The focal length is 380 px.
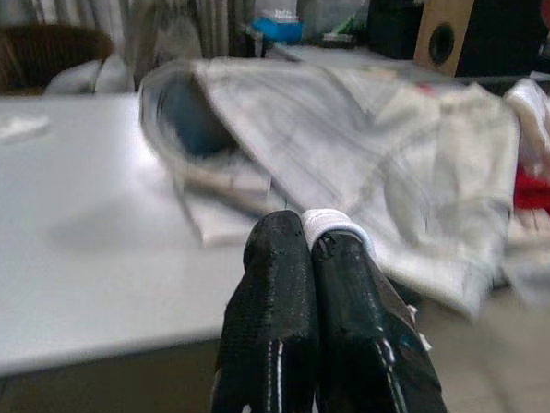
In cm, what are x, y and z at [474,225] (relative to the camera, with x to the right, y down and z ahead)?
(17.0, 1.7, 32.2)

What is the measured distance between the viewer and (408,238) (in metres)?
0.326

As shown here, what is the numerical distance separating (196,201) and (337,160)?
0.158 m

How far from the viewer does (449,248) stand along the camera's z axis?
31.0 centimetres

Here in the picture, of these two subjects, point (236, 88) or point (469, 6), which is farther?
point (469, 6)

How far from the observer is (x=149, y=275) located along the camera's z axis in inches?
13.30

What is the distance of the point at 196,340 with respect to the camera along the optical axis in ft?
0.925

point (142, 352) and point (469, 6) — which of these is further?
point (469, 6)

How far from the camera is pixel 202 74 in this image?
14.65 inches

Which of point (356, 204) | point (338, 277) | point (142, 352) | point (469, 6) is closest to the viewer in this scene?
point (338, 277)

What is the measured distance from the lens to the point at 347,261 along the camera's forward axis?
71 mm

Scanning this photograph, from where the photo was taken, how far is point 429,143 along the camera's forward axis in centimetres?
37.3

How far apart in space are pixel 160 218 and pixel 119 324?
15.1 cm

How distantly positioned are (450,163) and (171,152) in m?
0.285

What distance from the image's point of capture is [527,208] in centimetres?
38.0

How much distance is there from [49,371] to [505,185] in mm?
395

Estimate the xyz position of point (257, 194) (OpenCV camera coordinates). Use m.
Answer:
(-0.017, -0.011, 0.369)

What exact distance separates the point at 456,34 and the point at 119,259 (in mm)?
1023

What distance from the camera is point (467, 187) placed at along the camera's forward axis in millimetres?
350

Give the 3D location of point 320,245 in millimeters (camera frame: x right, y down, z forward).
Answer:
(9, 8, 78)

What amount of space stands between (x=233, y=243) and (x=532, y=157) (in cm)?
31.9

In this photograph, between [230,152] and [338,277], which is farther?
[230,152]

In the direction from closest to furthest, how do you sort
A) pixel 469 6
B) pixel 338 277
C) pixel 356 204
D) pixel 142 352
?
pixel 338 277
pixel 142 352
pixel 356 204
pixel 469 6
